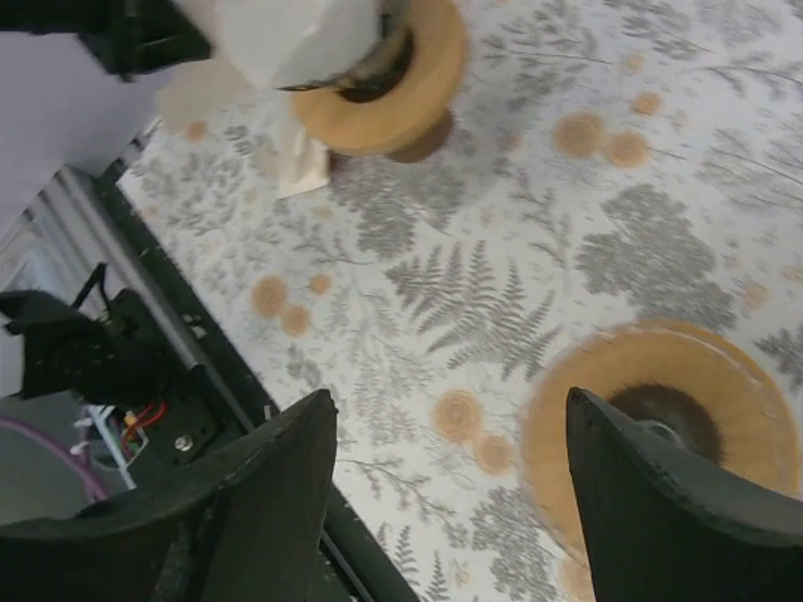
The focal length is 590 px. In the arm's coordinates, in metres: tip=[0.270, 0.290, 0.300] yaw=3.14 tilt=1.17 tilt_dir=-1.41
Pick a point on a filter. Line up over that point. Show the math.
Filter: at (292, 17)
Going straight down, the gripper lands at: (600, 457)
Error right in the picture ~ -0.096 m
Error up in the picture ~ 0.196 m
Picture right, in the arm's axes = (cos(yaw), sin(yaw)) = (cos(3.14), sin(3.14)) = (-1.000, 0.002)
Picture up, in the arm's axes = (-sin(yaw), cos(yaw)) = (-0.002, -1.000)
Move = error right * picture right + error up * picture up = -0.096 * (-1.000, 0.002) + 0.196 * (-0.002, -1.000) = (0.096, -0.196) m
Target = tip + move = (0.270, 0.290) + (0.096, -0.196) = (0.366, 0.094) m
Distance to move = sqrt(0.096**2 + (-0.196)**2) = 0.218 m
Lined up already (within 0.02 m)? 0.218 >= 0.02, so no
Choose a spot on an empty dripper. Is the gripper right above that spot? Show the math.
Empty dripper: at (672, 414)
Going straight down, the gripper lands at: (600, 457)
Error right in the picture ~ 0.052 m
Error up in the picture ~ 0.011 m
Picture right, in the arm's axes = (cos(yaw), sin(yaw)) = (cos(3.14), sin(3.14)) = (-1.000, 0.002)
Picture up, in the arm's axes = (-sin(yaw), cos(yaw)) = (-0.002, -1.000)
Move = error right * picture right + error up * picture up = 0.052 * (-1.000, 0.002) + 0.011 * (-0.002, -1.000) = (-0.052, -0.011) m
Target = tip + move = (0.270, 0.290) + (-0.052, -0.011) = (0.218, 0.279) m
Distance to move = sqrt((-0.052)**2 + (-0.011)**2) = 0.053 m
Lined up (within 0.02 m)? 0.053 >= 0.02, so no
